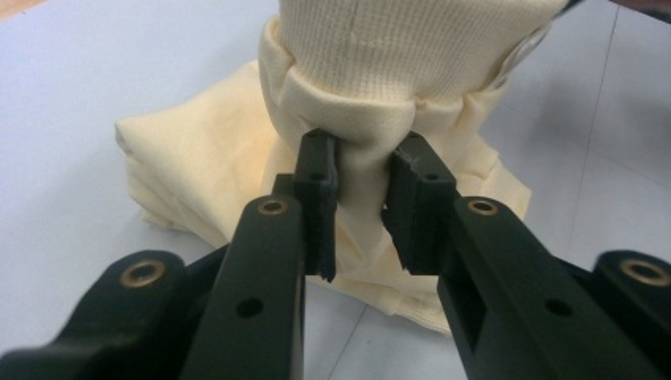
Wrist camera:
Prompt: Check which of pixel (125,53) and pixel (418,45) is farther from the camera.
Response: Pixel (125,53).

Prompt: Let me know whether the garment near (380,56) is farther from the camera than 1.9in.
Response: Yes.

Prompt: Please give distance of pixel (84,224) from the garment near (380,56). A rough figure will do.
Response: 7in.

Prompt: Between pixel (299,235) and pixel (303,106), which is at greater depth?
Response: Pixel (303,106).

Prompt: Estimate the distance from the camera to pixel (84,224). A rough figure will do.
Response: 7in.

Prompt: What's the camera's distance to pixel (204,189)? A rough figure will do.
Response: 5in.

Prompt: Work out how far pixel (125,53) is from pixel (303,106). A rough figure will do.
Response: 8in.

